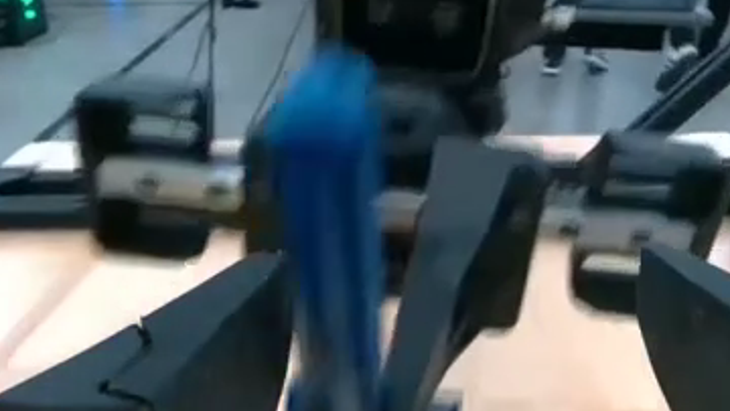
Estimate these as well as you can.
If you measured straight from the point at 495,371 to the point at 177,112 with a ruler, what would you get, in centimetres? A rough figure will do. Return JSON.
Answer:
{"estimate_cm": 25}
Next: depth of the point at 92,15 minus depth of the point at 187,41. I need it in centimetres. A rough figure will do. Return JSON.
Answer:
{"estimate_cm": 62}
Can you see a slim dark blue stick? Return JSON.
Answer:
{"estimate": true}
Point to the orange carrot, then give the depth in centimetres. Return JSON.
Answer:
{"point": null, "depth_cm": null}
